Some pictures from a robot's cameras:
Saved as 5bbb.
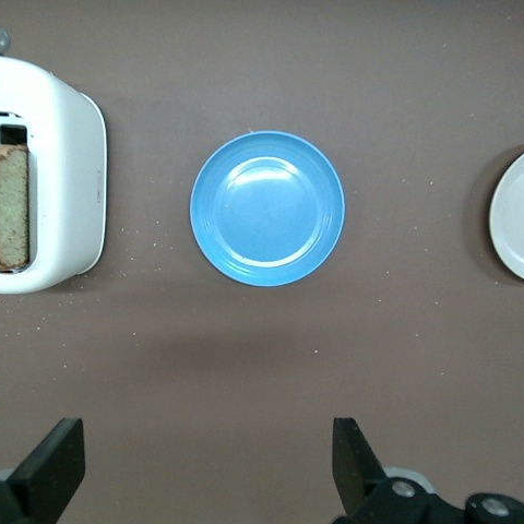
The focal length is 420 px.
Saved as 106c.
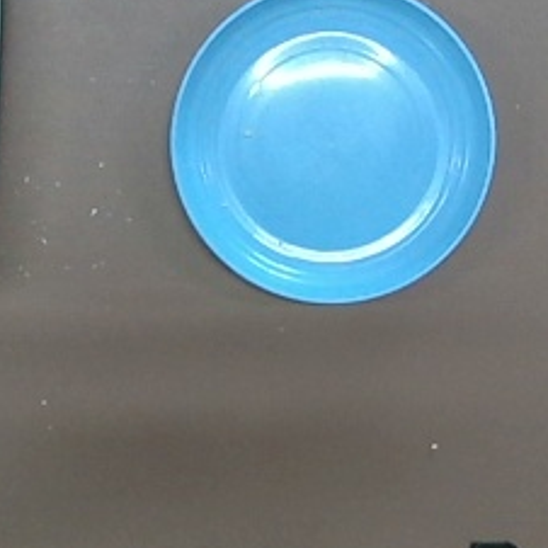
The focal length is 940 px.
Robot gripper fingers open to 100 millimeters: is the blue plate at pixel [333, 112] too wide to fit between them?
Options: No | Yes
Yes
